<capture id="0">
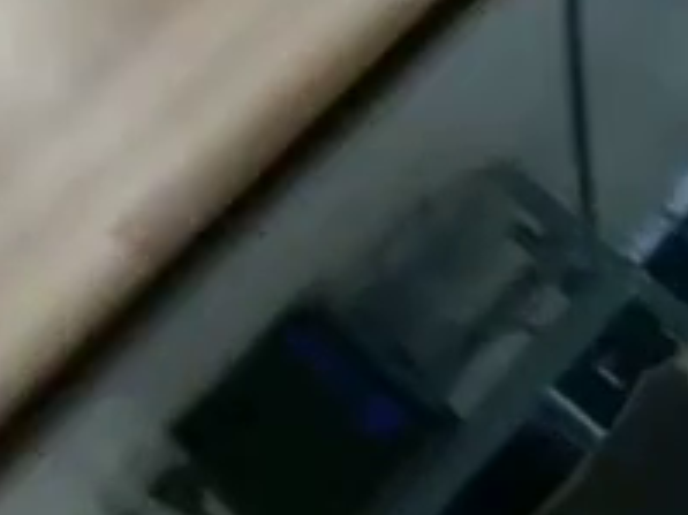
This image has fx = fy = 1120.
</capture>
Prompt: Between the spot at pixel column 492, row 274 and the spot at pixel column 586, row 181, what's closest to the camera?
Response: the spot at pixel column 492, row 274

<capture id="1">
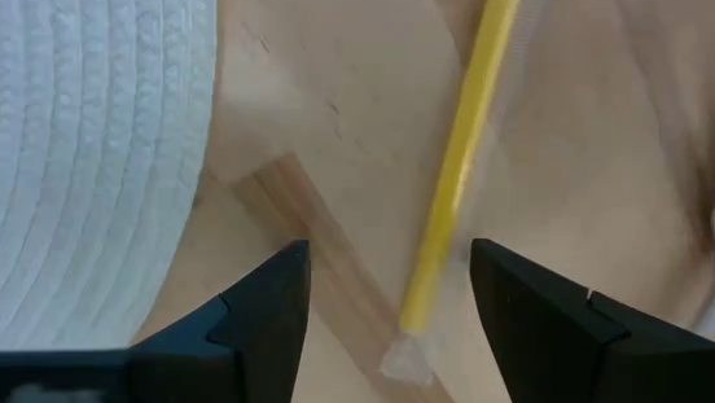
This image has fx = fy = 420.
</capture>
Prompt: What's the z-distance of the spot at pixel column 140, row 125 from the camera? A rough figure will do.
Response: 0.1 m

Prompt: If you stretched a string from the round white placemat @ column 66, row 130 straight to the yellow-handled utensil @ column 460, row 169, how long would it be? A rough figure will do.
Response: 0.1 m

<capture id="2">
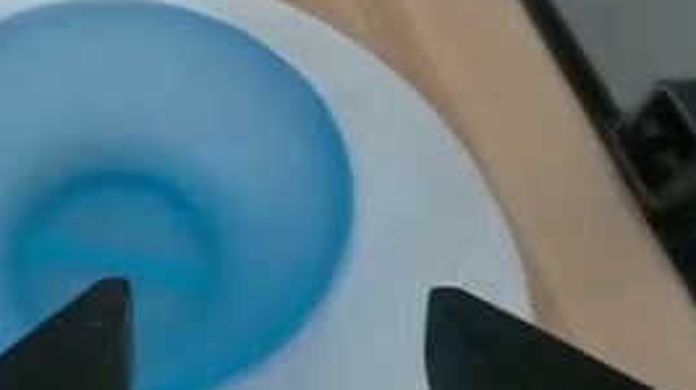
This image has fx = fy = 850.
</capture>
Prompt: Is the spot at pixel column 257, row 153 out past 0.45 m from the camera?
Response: no

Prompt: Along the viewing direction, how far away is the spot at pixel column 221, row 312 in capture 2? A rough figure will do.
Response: 0.3 m

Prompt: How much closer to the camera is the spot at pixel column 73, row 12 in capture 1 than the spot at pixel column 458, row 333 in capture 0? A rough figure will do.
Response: 3.3 m

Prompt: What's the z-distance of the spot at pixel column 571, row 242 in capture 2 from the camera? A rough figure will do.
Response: 0.4 m

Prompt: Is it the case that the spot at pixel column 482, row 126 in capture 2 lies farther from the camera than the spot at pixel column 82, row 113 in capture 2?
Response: yes

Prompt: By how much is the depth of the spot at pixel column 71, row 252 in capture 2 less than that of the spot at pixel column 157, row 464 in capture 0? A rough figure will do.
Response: 2.7 m

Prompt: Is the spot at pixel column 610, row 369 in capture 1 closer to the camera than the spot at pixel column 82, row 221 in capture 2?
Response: yes

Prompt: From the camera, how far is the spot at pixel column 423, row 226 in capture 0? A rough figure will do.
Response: 3.2 m

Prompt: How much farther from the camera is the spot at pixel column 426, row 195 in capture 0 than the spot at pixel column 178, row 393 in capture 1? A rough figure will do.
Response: 3.0 m

